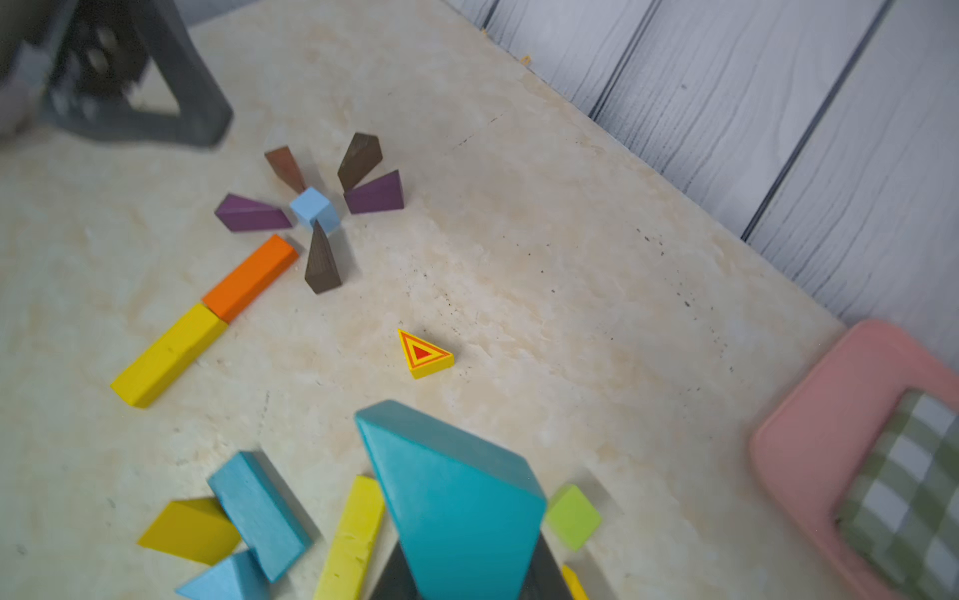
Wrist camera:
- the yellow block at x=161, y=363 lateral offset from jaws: 27cm left
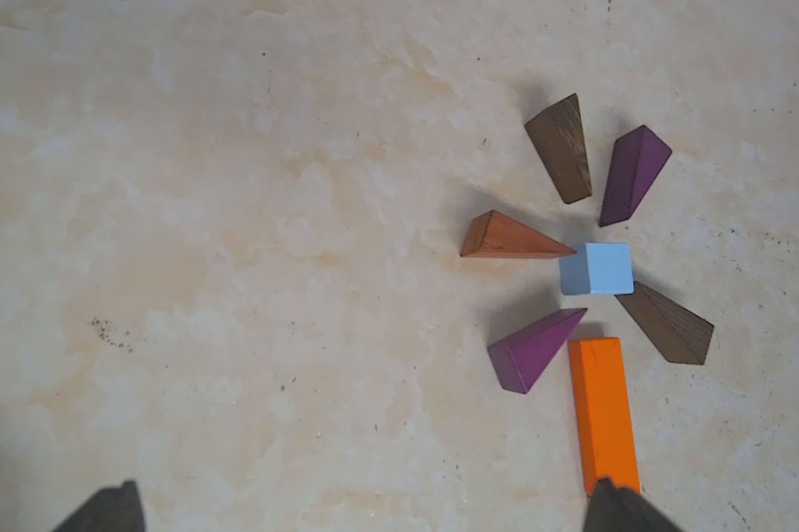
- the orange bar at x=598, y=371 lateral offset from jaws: 15cm right
